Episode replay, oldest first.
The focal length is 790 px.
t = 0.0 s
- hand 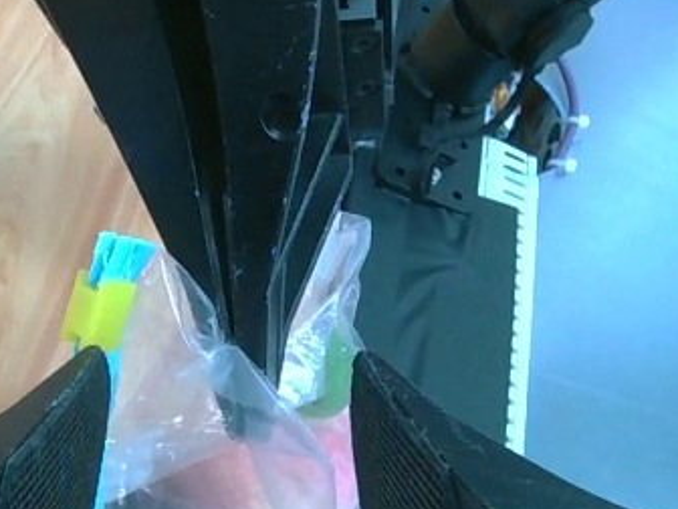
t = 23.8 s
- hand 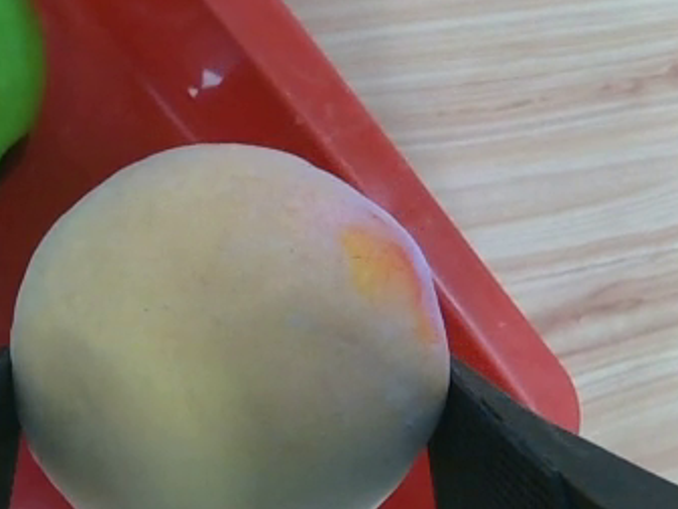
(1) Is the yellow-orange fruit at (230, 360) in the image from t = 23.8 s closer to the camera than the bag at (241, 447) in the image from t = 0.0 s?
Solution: Yes.
